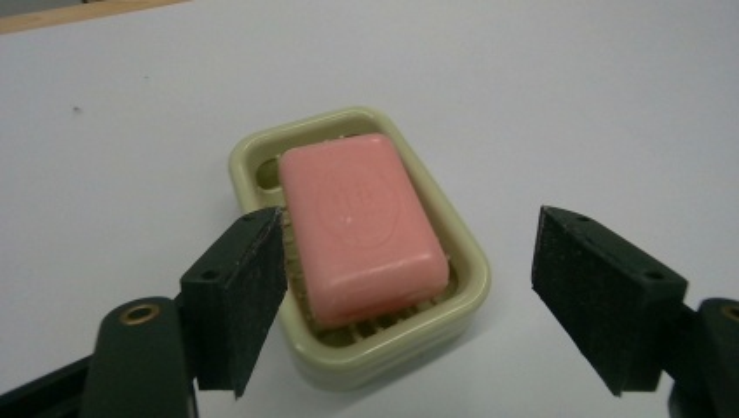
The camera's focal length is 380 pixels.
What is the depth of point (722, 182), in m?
0.226
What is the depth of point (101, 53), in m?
0.268
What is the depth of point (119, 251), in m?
0.183
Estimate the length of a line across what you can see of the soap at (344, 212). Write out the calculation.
Real span ≈ 8.0 cm
Edges: (315, 142), (387, 314)
Apparent span = √((387 − 315)² + (314 − 142)²) = 186 px
